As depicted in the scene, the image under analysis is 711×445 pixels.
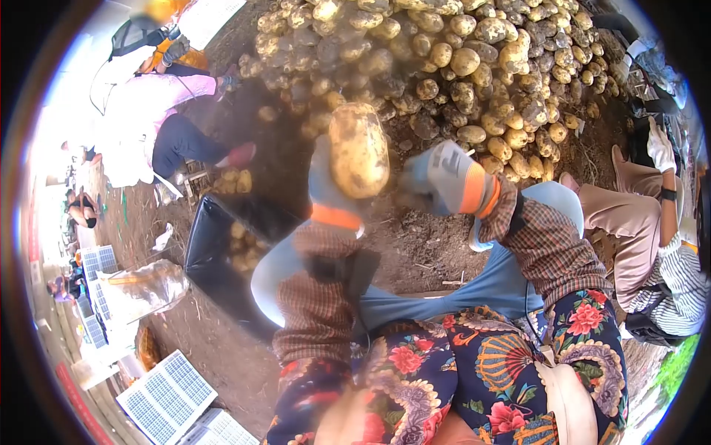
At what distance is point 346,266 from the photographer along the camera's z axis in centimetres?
32.7

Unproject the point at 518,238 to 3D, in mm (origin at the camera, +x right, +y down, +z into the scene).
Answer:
(213, 15, 270)

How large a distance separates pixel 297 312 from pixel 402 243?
1.738 ft

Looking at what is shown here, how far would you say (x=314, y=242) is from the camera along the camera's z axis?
0.31 meters

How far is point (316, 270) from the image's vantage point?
0.31 metres

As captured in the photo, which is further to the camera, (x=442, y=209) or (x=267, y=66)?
(x=267, y=66)

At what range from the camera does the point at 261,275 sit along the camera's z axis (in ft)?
1.23

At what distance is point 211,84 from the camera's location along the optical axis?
0.64 m

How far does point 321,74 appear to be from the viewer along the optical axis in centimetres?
63.7

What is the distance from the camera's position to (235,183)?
2.688 feet

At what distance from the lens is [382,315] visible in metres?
0.44

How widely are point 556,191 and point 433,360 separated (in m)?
0.33

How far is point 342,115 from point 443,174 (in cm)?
14.6

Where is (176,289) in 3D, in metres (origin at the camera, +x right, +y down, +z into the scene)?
(-1.114, 0.360, 0.935)

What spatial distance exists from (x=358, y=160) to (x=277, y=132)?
737 millimetres

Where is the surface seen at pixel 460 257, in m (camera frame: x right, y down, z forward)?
(0.328, 0.105, 0.755)

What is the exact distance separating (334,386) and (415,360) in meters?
0.11

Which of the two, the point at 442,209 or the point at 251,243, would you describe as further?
the point at 251,243

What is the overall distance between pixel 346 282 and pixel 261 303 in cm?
18.7

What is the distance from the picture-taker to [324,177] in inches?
11.55
